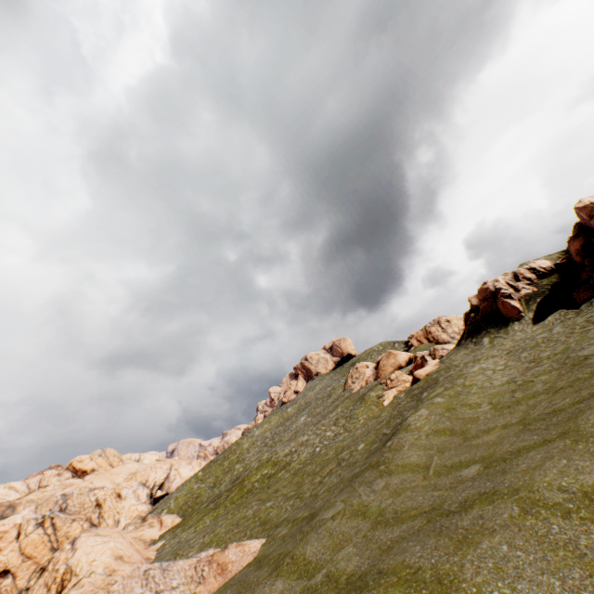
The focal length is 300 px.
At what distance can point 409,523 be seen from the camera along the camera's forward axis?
9.02 m

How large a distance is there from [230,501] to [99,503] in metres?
42.4

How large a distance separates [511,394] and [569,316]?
1365 cm

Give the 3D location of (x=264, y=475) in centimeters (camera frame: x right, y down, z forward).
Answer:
(-501, 2715, 4512)

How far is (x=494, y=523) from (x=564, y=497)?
4.87 ft

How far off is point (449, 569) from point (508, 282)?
33809mm

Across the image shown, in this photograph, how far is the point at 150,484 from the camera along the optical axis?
7475 cm

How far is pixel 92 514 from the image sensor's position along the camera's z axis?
198 feet

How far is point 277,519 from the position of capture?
72.2ft

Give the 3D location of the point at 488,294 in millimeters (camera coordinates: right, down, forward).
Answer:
(20852, -252, 32312)

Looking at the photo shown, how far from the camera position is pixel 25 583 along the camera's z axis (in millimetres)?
27750

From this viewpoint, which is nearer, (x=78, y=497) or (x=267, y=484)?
(x=267, y=484)

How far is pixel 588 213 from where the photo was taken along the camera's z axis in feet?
84.2

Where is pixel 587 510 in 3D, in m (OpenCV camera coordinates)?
(5.33, 3.93, 5.45)

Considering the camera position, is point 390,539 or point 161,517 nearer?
point 390,539

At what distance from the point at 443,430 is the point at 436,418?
1.90m

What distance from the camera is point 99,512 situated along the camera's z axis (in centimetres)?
6206

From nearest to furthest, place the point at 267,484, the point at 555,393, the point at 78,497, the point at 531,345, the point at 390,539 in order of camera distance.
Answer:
the point at 390,539, the point at 555,393, the point at 531,345, the point at 267,484, the point at 78,497

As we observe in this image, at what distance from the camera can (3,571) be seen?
50.2 meters

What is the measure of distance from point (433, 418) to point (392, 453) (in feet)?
11.9

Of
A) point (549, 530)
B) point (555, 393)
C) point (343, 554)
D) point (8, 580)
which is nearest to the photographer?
point (549, 530)

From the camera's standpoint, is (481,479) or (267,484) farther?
(267,484)

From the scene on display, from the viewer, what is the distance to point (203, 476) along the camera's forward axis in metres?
71.1
